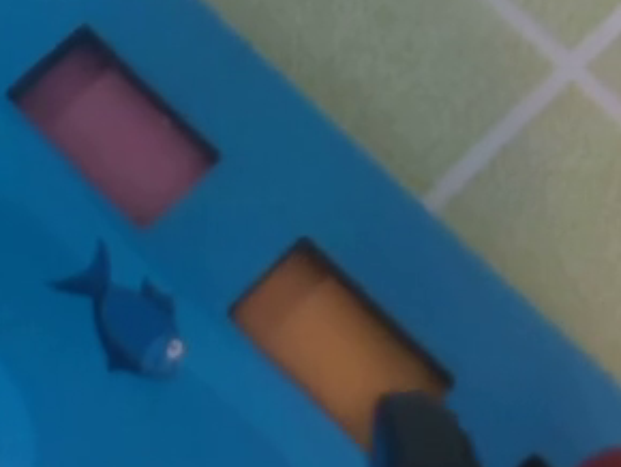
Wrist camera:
what's the real distance the spot at <305, 309> to the spot at <574, 461>
Use a full sentence.
A straight line from the spot at <305, 309> to the spot at <574, 461> would be 35 millimeters long.
what's the real distance the spot at <48, 112> to the spot at <236, 365>
Use a full sentence.
A straight line from the spot at <48, 112> to the spot at <236, 365> would be 40 millimeters long.
what's the real distance the spot at <116, 337> to the spot at <500, 446>
Use a full sentence.
A straight line from the spot at <116, 337> to the spot at <500, 446> would be 46 millimeters long.
What depth would a depth sensor at the camera report for the spot at <18, 444>? Use a full sentence.
Looking through the camera, the spot at <18, 444> is about 146 millimeters away.
the depth at the spot at <305, 309>? Tell me briefly.
The spot at <305, 309> is at a depth of 155 millimeters.
How much distance separates the camera from the spot at <236, 365>? Use a full sentence.
The z-distance from the camera to the spot at <236, 365> is 152 millimeters.
From where this photo was taken, how far away is the spot at <116, 337>? Use a full sentence.
Looking through the camera, the spot at <116, 337> is about 151 millimeters away.
What's the distance from my viewpoint to the spot at <48, 112>? Use a full sentence.
The estimated depth of the spot at <48, 112> from the camera is 159 millimeters.
